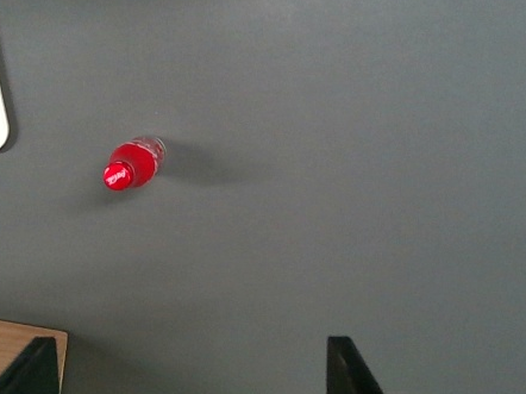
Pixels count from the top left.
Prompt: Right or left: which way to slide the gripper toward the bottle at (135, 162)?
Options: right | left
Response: left

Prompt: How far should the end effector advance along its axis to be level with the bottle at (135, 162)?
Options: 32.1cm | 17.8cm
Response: 32.1cm

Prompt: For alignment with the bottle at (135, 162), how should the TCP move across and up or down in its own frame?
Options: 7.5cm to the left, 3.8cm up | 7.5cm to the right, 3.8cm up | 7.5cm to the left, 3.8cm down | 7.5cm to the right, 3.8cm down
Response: 7.5cm to the left, 3.8cm up

